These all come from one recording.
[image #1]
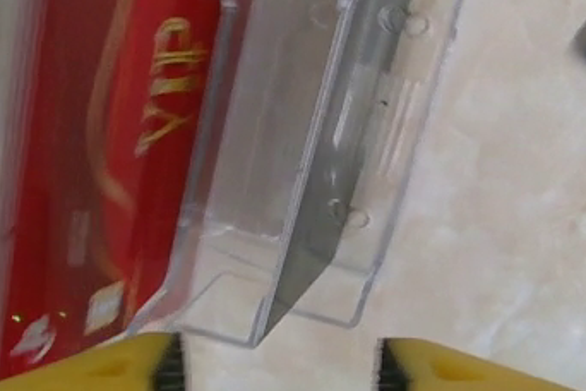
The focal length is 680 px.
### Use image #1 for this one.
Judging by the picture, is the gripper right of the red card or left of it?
right

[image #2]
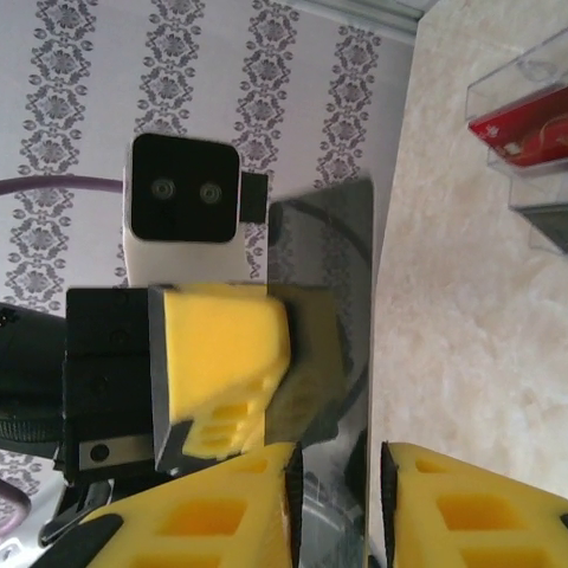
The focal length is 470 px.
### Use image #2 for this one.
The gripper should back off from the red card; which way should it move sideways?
left

